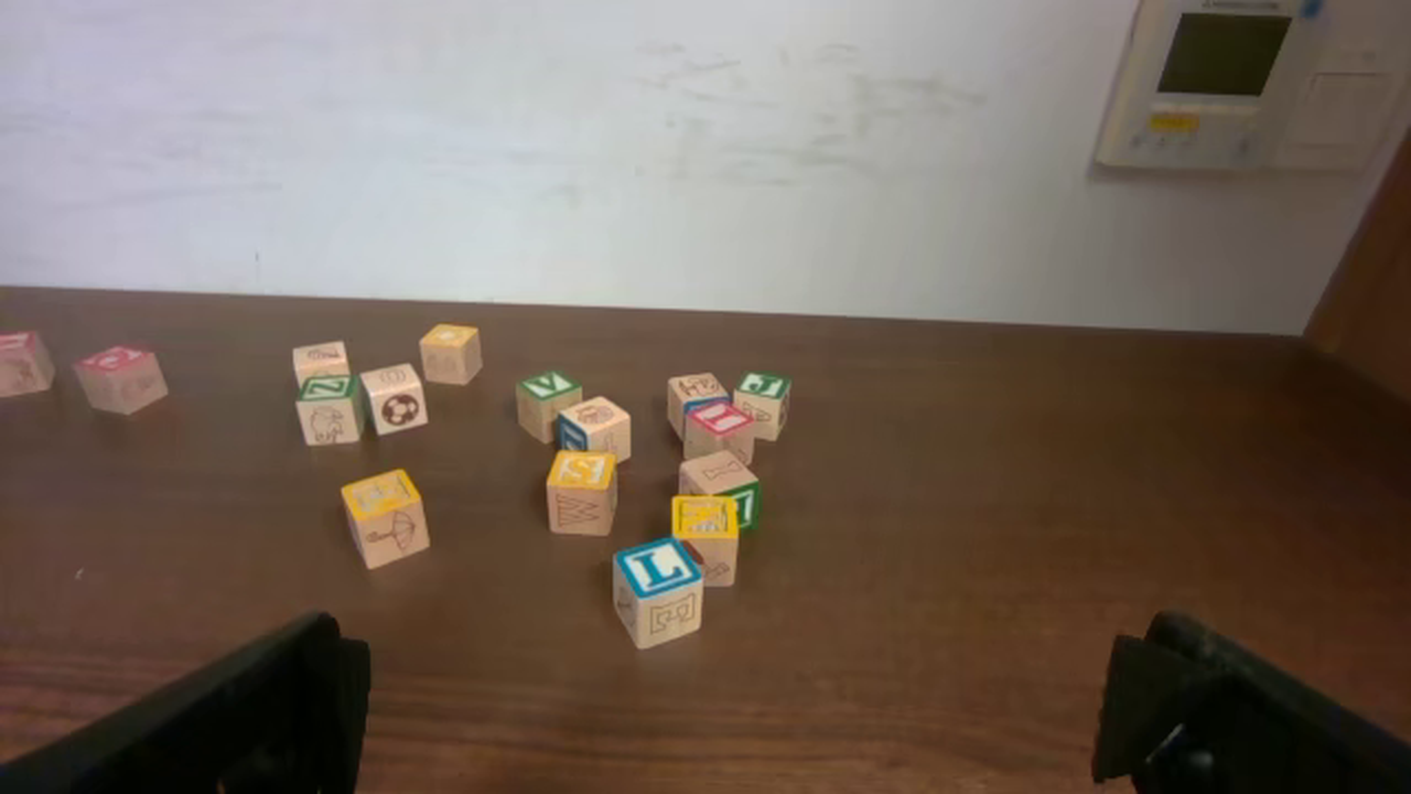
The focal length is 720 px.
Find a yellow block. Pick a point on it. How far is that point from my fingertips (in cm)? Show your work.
Where the fingertips would meet: at (697, 657), depth: about 9.5 cm
Yellow block: at (702, 514), depth: about 33.8 cm
Ahead = object depth - fingertip depth = 33.8 - 9.5 = 24.3 cm
Right of the fingertips: about 0.2 cm
Down from the fingertips: about 2.2 cm
Straight-line distance = sqrt(ahead^2 + right^2 + down^2) = sqrt(24.3^2 + 0.2^2 + 2.2^2) = 24.4 cm
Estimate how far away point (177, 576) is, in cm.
32.8
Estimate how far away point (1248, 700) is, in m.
0.07
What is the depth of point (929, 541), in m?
0.38
